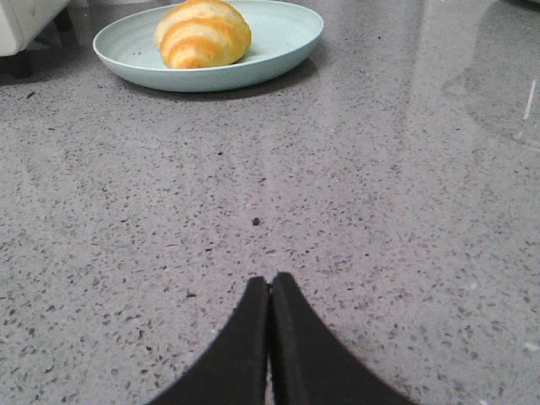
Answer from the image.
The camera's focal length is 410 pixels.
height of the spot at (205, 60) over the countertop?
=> ~2.1 centimeters
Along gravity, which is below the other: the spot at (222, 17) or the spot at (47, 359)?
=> the spot at (47, 359)
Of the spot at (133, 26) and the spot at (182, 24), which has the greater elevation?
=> the spot at (182, 24)
